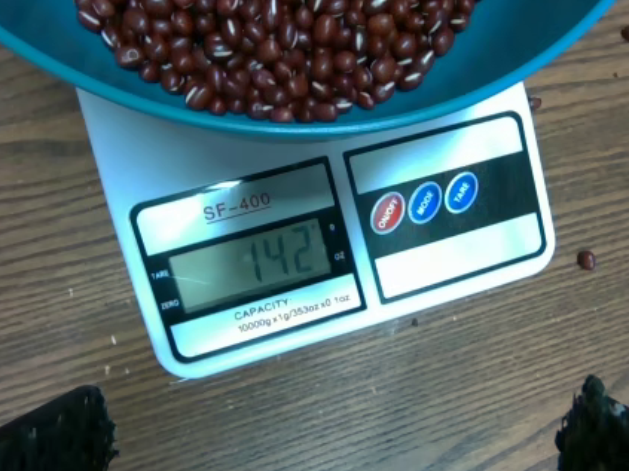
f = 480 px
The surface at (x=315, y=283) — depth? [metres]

~0.169 metres.

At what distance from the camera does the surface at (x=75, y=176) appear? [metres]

~0.181 metres.

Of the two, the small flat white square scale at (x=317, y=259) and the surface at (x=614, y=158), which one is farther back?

The surface at (x=614, y=158).

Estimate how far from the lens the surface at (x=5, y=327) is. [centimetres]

~17.6 centimetres.

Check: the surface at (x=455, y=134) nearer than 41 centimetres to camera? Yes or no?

Yes.

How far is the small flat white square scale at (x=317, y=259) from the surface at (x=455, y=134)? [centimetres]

~6.7 centimetres.

